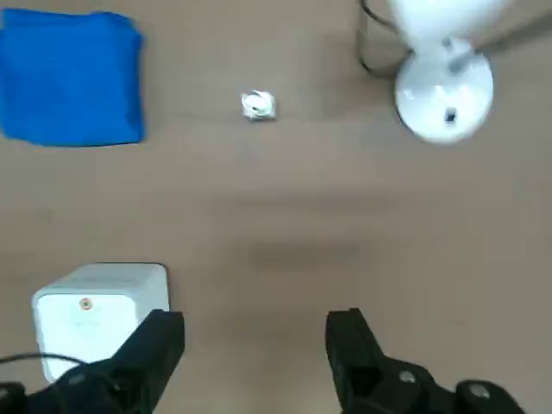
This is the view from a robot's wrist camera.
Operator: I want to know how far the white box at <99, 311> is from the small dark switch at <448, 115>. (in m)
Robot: 0.558m
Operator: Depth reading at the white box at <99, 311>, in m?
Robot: 0.446m
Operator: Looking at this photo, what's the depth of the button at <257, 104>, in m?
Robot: 0.438m
